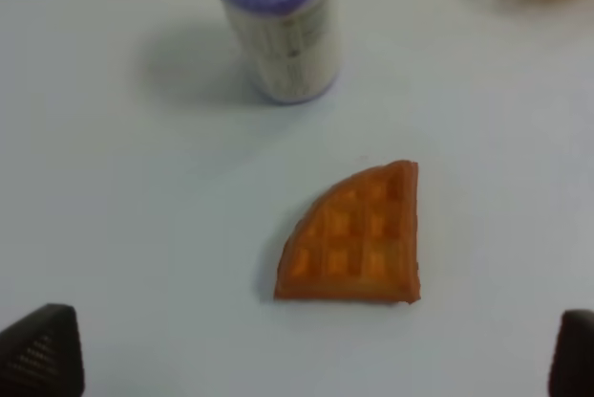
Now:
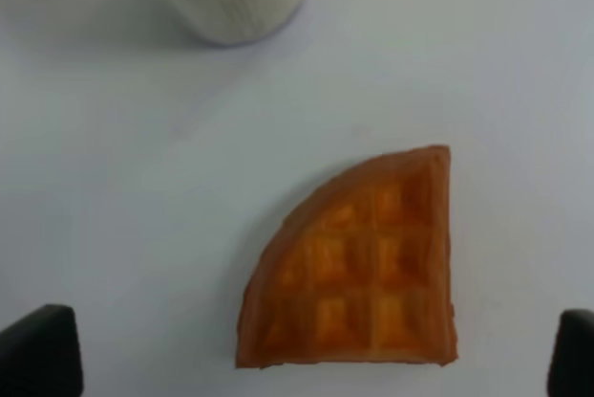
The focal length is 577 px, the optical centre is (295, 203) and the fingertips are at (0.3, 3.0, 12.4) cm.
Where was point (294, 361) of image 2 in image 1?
[311, 289]
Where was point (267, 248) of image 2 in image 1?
[300, 217]
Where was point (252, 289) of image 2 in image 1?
[288, 243]
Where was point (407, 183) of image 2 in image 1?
[390, 181]
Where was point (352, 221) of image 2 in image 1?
[354, 199]
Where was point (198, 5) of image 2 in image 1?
[274, 66]
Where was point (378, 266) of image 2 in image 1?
[369, 227]
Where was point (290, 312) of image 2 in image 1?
[311, 254]
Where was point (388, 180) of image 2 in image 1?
[377, 177]
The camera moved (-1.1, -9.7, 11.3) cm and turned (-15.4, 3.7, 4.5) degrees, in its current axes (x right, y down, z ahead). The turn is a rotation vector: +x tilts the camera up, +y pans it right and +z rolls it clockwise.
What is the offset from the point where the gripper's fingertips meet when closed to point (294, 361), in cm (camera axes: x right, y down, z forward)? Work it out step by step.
Match in image 1: (311, 289)
Lens distortion: small
With the camera's turn undone = (311, 289) rotated by (15.4, -3.7, -4.5) degrees = (274, 133)
Parallax in y = 133 - 361 = -228 px
Pixels from centre = 133 - 203 = -70 px
Depth = (focal length × move down - pixels from centre × move ahead) / parallax = (577 × (-9.7) - (-70) × 11.3) / (-228) = (-5596.9 - (-791)) / (-228) = -4805.9 / (-228) = 21.1 cm
Right of the camera = (x - centre x) × depth / focal length = (294 - 295) × 21.1 / 577 = 0.0 cm
Down from the camera = (y - centre y) × depth / focal length = (361 - 203) × 21.1 / 577 = 5.8 cm
Offset = (right, down, depth) - fingertips = (0.0, 5.8, 21.1) - (0.3, 3.0, 12.4) = (-0.3, 2.8, 8.7) cm
Between the fingers? no
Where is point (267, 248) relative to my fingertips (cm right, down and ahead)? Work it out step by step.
Match in image 1: (300, 217)
Lens distortion: small
With the camera's turn undone = (300, 217) rotated by (15.4, -3.7, -4.5) degrees = (257, 60)
Parallax in y = 60 - 248 = -188 px
Pixels from centre = 60 - 203 = -143 px
Depth = (focal length × move down - pixels from centre × move ahead) / parallax = (577 × (-9.7) - (-143) × 11.3) / (-188) = (-5596.9 - (-1615.9)) / (-188) = -3981 / (-188) = 21.2 cm
Right of the camera = (x - centre x) × depth / focal length = (267 - 295) × 21.2 / 577 = -1.0 cm
Down from the camera = (y - centre y) × depth / focal length = (248 - 203) × 21.2 / 577 = 1.7 cm
Offset = (right, down, depth) - fingertips = (-1.0, 1.7, 21.2) - (0.3, 3.0, 12.4) = (-1.3, -1.3, 8.8) cm
Between the fingers? no
